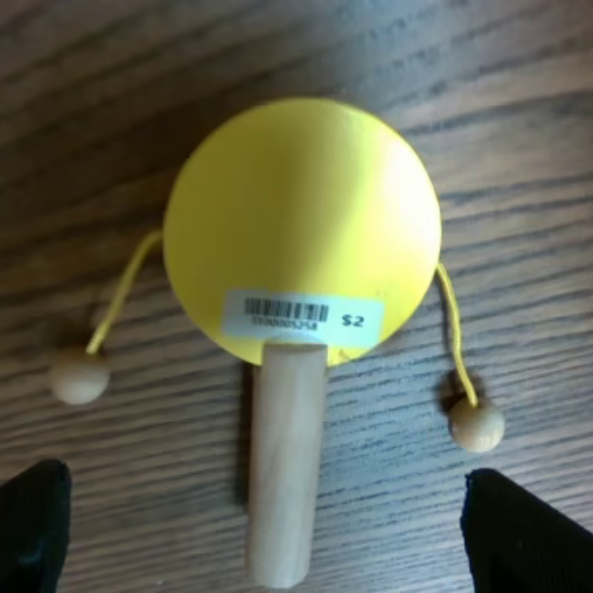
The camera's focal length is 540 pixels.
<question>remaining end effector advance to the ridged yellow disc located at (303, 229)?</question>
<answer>1.9 centimeters</answer>
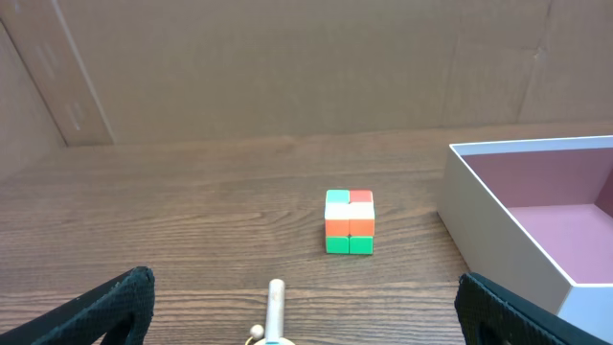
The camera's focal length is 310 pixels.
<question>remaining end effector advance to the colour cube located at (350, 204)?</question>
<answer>20.4 centimeters</answer>
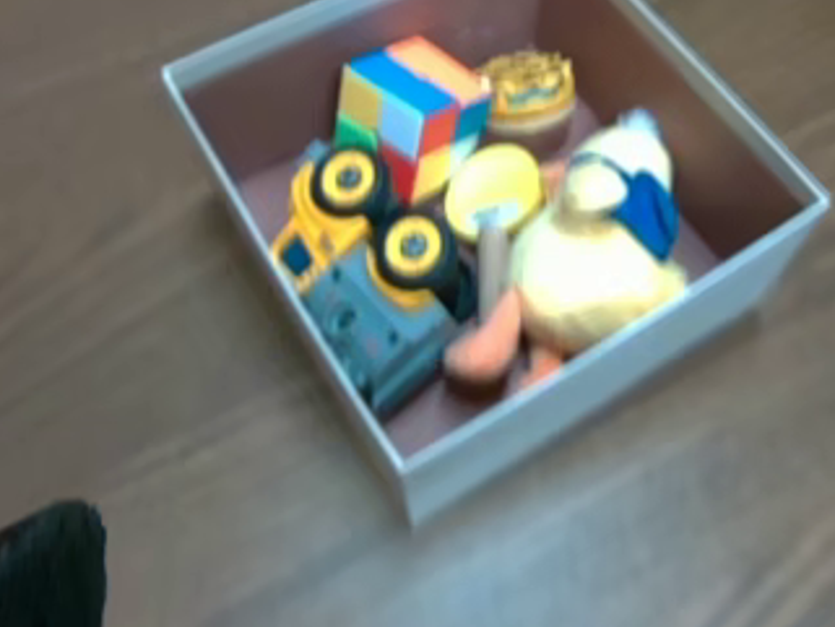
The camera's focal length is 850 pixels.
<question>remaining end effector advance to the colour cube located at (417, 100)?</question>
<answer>28.8 centimeters</answer>
